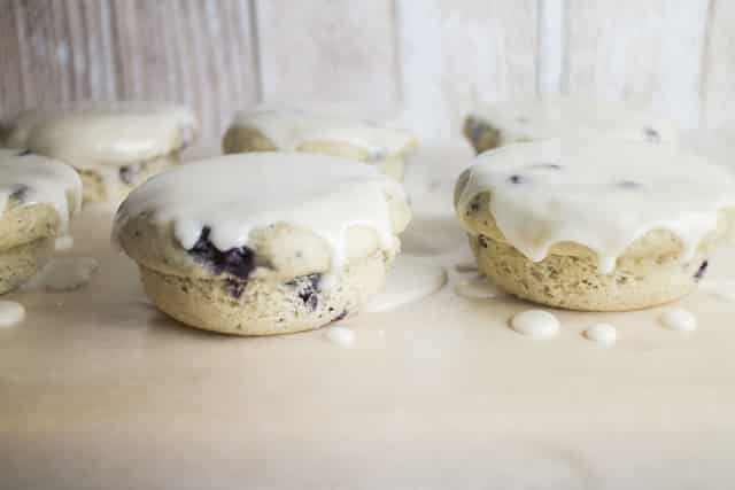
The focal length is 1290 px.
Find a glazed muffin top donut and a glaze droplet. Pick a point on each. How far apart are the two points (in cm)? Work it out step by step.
Glazed muffin top donut: pixel (261, 215), depth ≈ 31.6 cm
Glaze droplet: pixel (535, 324), depth ≈ 32.9 cm
Offset in the image plane ≈ 7.4 cm
Depth offset = 32.9 − 31.6 = 1.3 cm
Total distance = √(offset in the image plane² + depth offset²) = √(7.4² + 1.3²) = 7.5 cm
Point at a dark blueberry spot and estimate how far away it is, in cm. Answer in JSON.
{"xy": [223, 258], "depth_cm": 31.5}
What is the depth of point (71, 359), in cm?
31.8
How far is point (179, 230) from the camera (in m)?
0.315
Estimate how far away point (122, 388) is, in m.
0.304
